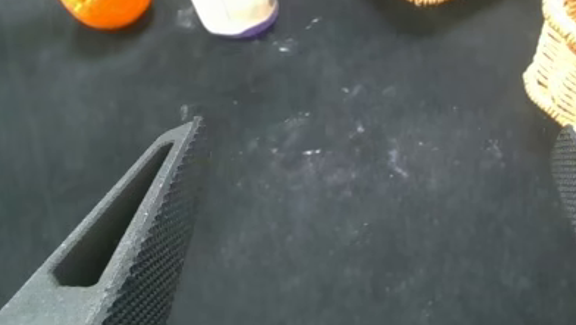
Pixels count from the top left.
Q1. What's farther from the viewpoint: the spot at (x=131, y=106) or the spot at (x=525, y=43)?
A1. spot at (x=131, y=106)

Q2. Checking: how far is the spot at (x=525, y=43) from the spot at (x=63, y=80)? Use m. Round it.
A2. 0.36

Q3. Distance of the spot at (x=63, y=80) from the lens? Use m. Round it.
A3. 0.41

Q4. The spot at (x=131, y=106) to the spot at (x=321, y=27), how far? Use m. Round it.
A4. 0.16

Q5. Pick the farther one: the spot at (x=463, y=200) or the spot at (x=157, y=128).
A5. spot at (x=157, y=128)

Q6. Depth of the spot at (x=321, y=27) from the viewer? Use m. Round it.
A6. 0.38

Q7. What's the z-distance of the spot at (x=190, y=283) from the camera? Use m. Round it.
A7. 0.29

